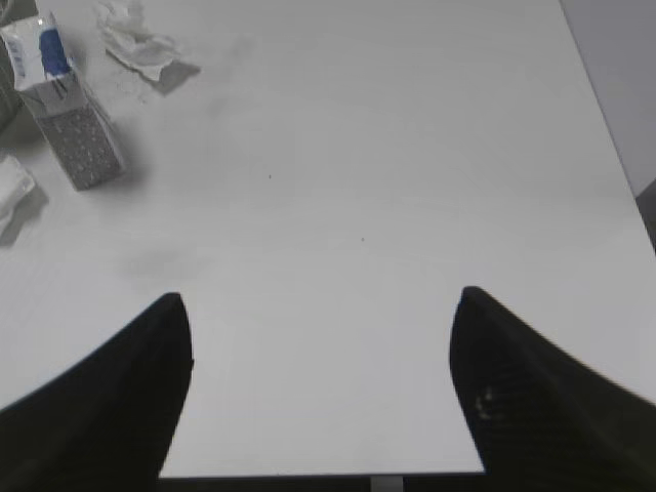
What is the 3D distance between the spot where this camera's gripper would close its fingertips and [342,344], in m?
0.235

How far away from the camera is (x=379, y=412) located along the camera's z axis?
0.328 m

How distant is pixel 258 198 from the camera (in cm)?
40.6

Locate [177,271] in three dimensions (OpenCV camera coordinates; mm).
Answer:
(-113, 32, 373)

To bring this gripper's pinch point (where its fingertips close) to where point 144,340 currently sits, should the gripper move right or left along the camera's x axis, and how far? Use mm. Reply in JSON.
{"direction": "left", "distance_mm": 33}

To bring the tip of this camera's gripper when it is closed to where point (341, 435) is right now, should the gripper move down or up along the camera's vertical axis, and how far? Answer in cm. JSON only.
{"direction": "down", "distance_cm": 10.6}

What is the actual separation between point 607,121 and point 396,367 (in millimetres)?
304

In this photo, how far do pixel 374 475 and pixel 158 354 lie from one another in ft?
0.834

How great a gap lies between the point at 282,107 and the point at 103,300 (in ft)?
0.726

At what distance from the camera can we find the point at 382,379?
1.110ft

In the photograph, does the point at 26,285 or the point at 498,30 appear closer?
the point at 26,285

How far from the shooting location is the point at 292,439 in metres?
0.319

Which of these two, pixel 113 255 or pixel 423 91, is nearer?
pixel 113 255

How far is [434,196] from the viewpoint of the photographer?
41.2cm

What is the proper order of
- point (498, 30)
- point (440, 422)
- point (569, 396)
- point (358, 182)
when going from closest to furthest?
point (569, 396) → point (440, 422) → point (358, 182) → point (498, 30)

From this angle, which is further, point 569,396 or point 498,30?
point 498,30

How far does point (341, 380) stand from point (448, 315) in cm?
9.0

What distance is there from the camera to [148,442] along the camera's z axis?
9.4 cm

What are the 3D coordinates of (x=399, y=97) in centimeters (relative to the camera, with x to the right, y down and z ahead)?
(6.4, -11.9, 46.4)

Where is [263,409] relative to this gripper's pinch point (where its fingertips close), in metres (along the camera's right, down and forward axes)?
(-0.042, 0.093, 0.206)

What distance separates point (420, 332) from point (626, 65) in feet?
1.011

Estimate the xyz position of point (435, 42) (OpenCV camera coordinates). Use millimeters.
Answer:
(104, -184, 503)

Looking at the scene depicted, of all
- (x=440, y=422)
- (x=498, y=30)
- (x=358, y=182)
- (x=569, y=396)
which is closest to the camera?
(x=569, y=396)

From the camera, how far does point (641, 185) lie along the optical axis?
1.374 ft

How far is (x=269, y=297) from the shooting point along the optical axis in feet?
1.197

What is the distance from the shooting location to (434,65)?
48.7cm

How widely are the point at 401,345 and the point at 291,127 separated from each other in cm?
21.2
